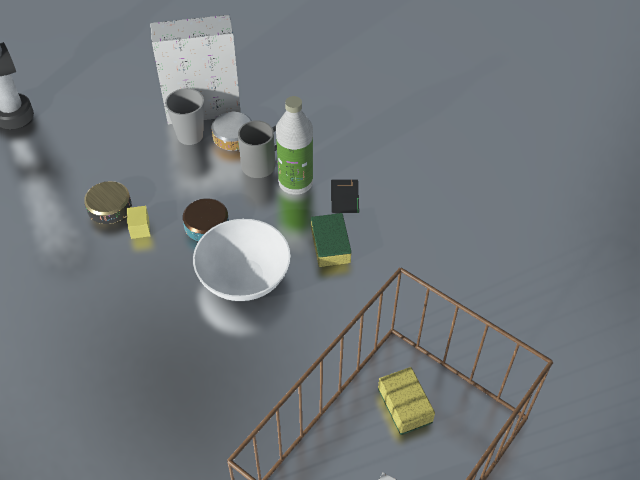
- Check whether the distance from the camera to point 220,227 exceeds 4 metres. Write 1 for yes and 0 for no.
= 0
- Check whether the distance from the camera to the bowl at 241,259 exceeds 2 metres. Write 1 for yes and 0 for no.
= 0
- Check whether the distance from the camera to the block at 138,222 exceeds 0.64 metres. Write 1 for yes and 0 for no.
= 1
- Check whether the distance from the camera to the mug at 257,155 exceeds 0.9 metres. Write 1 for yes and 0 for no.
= 1
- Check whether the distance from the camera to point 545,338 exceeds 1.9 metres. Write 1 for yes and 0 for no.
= 0
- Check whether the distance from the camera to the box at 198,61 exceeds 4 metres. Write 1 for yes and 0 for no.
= 0
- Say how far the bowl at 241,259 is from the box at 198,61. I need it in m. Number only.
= 0.41
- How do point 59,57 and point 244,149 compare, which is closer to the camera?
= point 244,149
